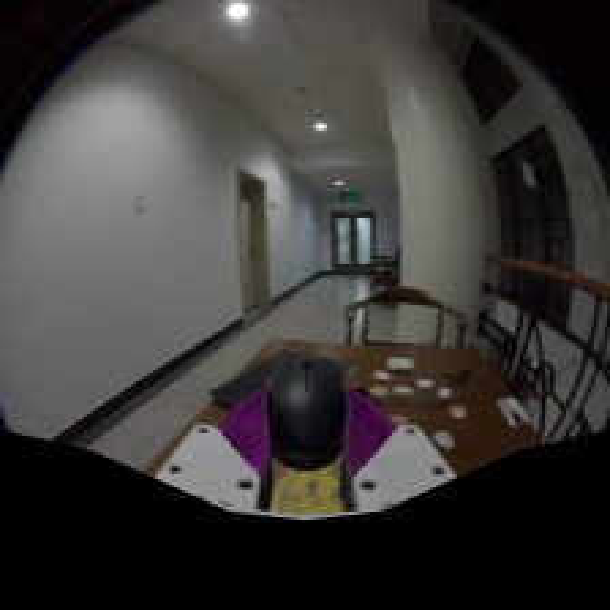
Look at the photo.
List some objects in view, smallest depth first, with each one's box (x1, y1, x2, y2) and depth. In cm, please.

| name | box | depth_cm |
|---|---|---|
| small white object | [354, 425, 455, 512] | 6.8 |
| small white object | [155, 425, 261, 512] | 6.8 |
| yellow patterned object | [272, 458, 343, 515] | 25.9 |
| small white object | [433, 430, 455, 449] | 32.8 |
| small white object | [449, 406, 466, 419] | 38.2 |
| small white object | [387, 357, 414, 370] | 60.1 |
| wooden chair | [343, 286, 468, 346] | 139.2 |
| glass double door | [332, 212, 376, 275] | 695.8 |

